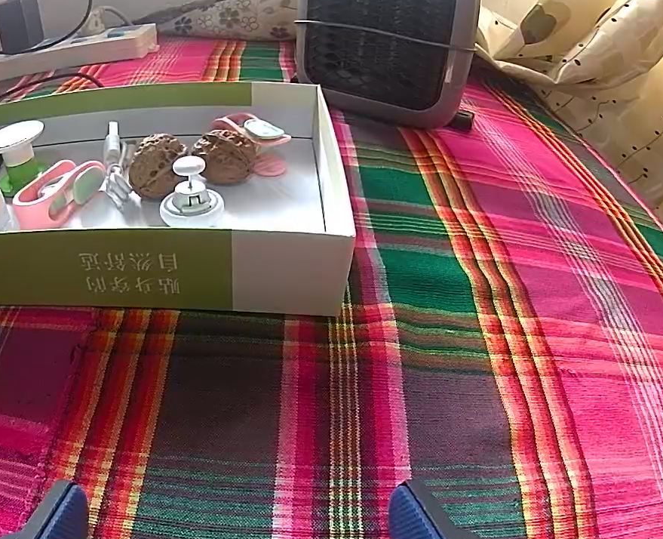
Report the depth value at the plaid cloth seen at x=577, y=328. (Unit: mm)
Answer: 186
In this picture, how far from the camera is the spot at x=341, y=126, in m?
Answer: 0.299
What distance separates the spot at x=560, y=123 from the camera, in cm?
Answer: 43.8
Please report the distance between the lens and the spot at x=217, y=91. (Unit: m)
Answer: 0.246
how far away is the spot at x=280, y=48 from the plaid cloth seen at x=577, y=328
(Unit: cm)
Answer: 41.7
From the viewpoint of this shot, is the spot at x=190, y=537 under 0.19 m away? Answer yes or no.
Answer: Yes
